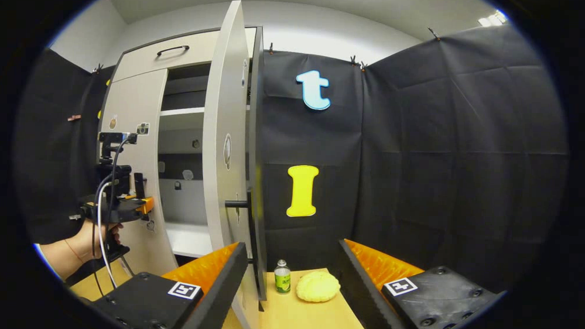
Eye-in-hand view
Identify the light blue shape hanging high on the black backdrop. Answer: It is a lowercase letter t.
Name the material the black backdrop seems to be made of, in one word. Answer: Fabric
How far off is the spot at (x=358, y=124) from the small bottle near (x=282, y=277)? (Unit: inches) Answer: Around 34.9 inches.
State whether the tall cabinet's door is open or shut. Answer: It is open.
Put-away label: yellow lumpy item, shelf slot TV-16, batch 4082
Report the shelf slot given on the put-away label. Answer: The shelf slot is TV-16.
